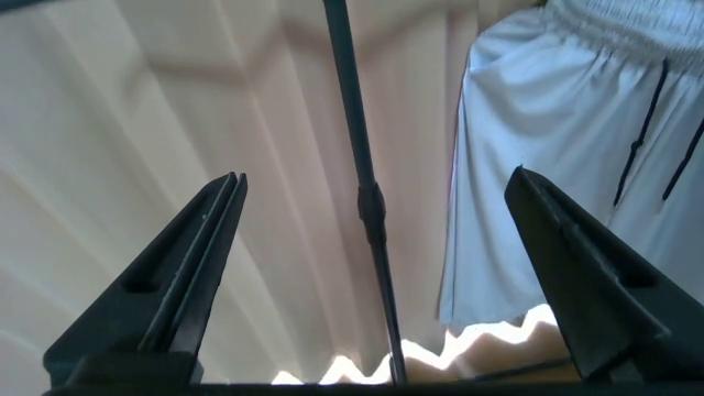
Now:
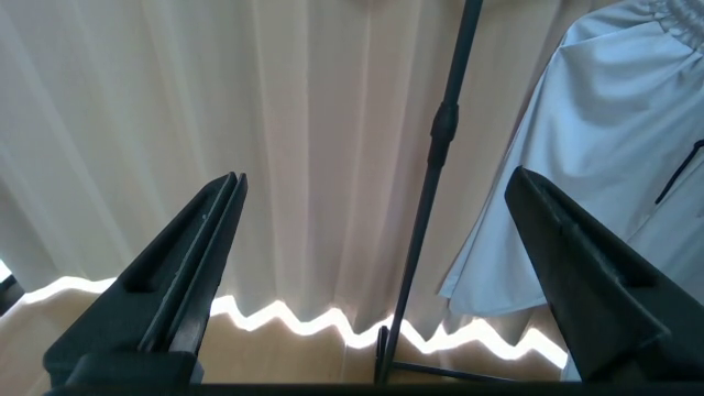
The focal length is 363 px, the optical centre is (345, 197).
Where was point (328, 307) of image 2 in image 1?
[332, 360]
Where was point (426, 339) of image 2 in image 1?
[438, 353]
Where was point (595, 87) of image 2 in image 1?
[516, 105]
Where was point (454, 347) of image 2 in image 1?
[467, 348]
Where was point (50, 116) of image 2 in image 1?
out of view
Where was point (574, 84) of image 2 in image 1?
[493, 103]
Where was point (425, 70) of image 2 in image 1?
[337, 128]
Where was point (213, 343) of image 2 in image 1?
out of view
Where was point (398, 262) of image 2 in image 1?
[384, 299]
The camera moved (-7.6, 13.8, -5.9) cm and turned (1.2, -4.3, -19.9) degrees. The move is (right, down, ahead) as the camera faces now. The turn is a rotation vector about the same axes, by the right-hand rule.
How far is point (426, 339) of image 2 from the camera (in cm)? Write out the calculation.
Same point in image 1: (438, 353)
Lens distortion: small
Corrected for the turn = (438, 353) rotated by (-1.2, 4.3, 19.9) degrees = (406, 392)
Parallax in y = 392 − 339 = 53 px
Pixels from centre = 392 − 197 = 195 px
Depth = (focal length × move down − pixels from centre × move ahead) ÷ parallax = (363 × 13.8 − 195 × (-5.9)) ÷ 53 = (5009.4 − (-1150.5)) ÷ 53 = 6159.9 ÷ 53 = 116.2 cm
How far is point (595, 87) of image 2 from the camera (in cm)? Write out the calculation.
Same point in image 1: (516, 105)
Lens distortion: small
Corrected for the turn = (516, 105) rotated by (-1.2, 4.3, 19.9) degrees = (570, 180)
Parallax in y = 180 − 87 = 93 px
Pixels from centre = 180 − 197 = -17 px
Depth = (focal length × move down − pixels from centre × move ahead) ÷ parallax = (363 × 13.8 − (-17) × (-5.9)) ÷ 93 = (5009.4 − 100.3) ÷ 93 = 4909.1 ÷ 93 = 52.8 cm
